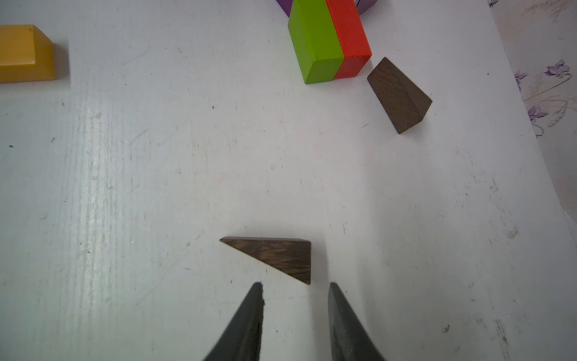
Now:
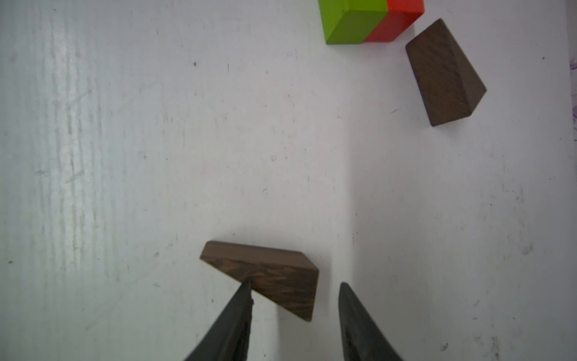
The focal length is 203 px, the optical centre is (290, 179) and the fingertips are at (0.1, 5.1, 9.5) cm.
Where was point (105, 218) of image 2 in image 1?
[152, 218]
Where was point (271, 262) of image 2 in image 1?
[273, 239]
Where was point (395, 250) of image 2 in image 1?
[382, 237]
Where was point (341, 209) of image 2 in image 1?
[330, 204]
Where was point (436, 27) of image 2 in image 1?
[384, 63]
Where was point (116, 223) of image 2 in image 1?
[159, 221]
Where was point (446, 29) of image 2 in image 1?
[390, 63]
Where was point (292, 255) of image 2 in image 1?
[291, 239]
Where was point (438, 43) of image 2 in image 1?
[388, 73]
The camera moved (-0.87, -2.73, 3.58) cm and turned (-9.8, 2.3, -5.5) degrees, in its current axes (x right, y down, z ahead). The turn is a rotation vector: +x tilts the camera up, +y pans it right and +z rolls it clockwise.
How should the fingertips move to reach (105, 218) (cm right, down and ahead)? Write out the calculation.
In image 1: (152, 218)
Lens distortion: small
With the camera's turn undone = (152, 218) rotated by (9.8, -2.3, 5.5) degrees = (140, 170)
Parallax in y = 170 - 218 = -48 px
Pixels from centre = 170 - 179 = -9 px
Depth = (focal length · move down - pixels from centre · move ahead) / parallax = (203 · (-2.73) - (-9) · 3.58) / (-48) = (-554.19 - (-32.22)) / (-48) = -521.97 / (-48) = 10.9 cm
Right of the camera = (x - centre x) · depth / focal length = (105 - 290) · 10.9 / 203 = -9.9 cm
Down from the camera = (y - centre y) · depth / focal length = (218 - 179) · 10.9 / 203 = 2.1 cm
From the fingertips = (right, down, depth) - fingertips = (-9.9, 2.1, 10.9) - (0.1, 5.1, 9.5) = (-10.0, -3.0, 1.4) cm
Would closing now pinch that exact spot? no
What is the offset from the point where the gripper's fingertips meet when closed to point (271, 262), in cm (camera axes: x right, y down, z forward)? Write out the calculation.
In image 1: (273, 239)
Lens distortion: small
With the camera's turn undone = (273, 239) rotated by (9.8, -2.3, 5.5) degrees = (262, 201)
Parallax in y = 201 - 262 = -61 px
Pixels from centre = 201 - 179 = 22 px
Depth = (focal length · move down - pixels from centre · move ahead) / parallax = (203 · (-2.73) - 22 · 3.58) / (-61) = (-554.19 - 78.76) / (-61) = -632.95 / (-61) = 10.4 cm
Right of the camera ≈ -1.0 cm
Down from the camera ≈ 4.0 cm
From the fingertips = (right, down, depth) - fingertips = (-1.0, 4.0, 10.4) - (0.1, 5.1, 9.5) = (-1.1, -1.1, 0.9) cm
Would closing now pinch that exact spot? maybe
